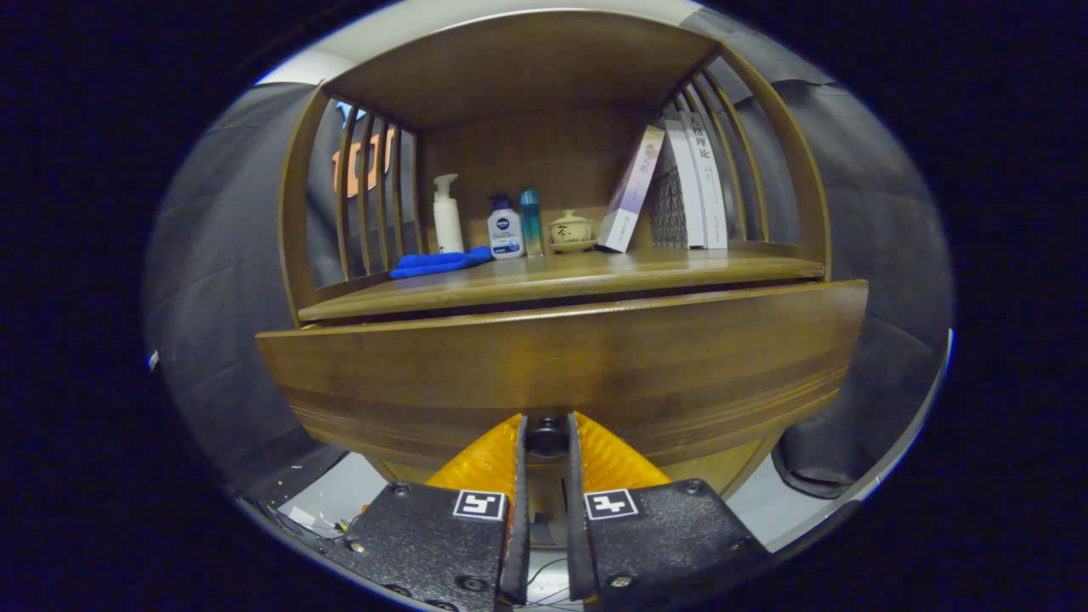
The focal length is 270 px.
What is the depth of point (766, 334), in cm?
12.5
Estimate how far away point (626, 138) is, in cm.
43.3
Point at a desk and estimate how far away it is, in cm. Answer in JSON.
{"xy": [596, 277], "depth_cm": 17.7}
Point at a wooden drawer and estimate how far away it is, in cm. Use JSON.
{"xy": [562, 373], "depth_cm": 13.5}
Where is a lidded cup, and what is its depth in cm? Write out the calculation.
Pixel: (570, 229)
Opposite edges: (548, 233), (592, 229)
Apparent size = √((592 − 548)² + (233 − 229)²) = 44 px
Physical size ≈ 7.4 cm
Distance from the camera = focal length × physical size / apparent size = 270 × 7.4 / 44 = 45.4 cm
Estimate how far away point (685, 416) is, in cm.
13.9
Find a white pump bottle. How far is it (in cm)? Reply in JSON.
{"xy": [446, 215], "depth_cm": 42.5}
